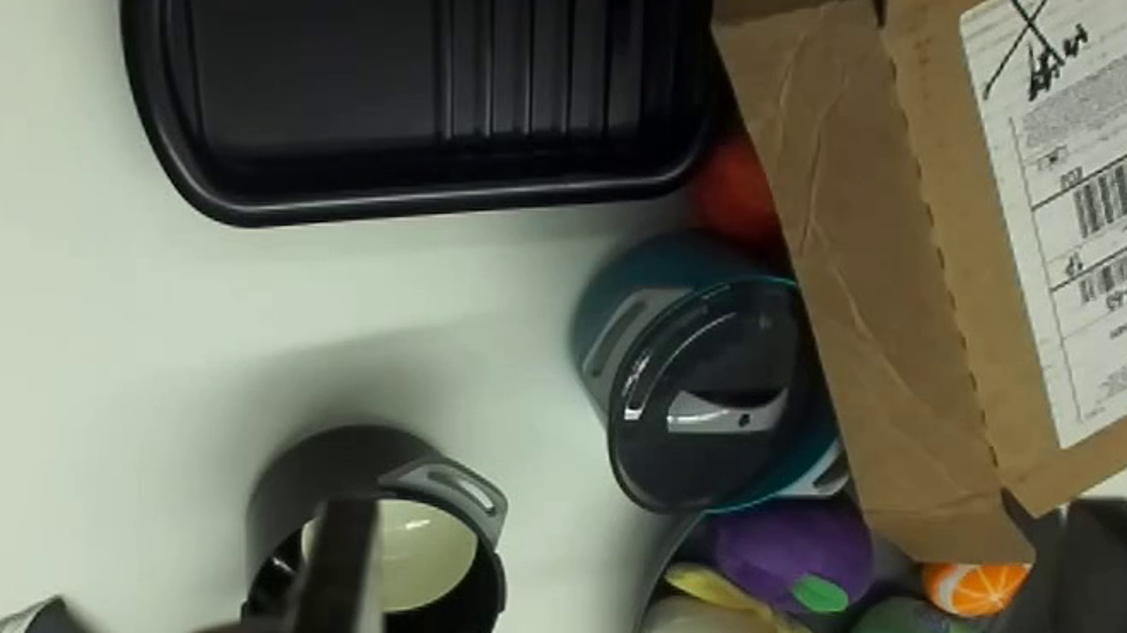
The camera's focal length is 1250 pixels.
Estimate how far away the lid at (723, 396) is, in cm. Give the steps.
Real span: about 9.5 cm
Edges: (606, 420), (818, 378)
Span in pixels = sqrt((818 - 606)^2 + (420 - 378)^2) = 216 px
Distance = focal length * real span / span in pixels = 1250 * 9.5 / 216 = 55.0 cm
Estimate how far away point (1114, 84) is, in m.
0.458
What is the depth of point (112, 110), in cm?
50.9
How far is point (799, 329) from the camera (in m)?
0.520
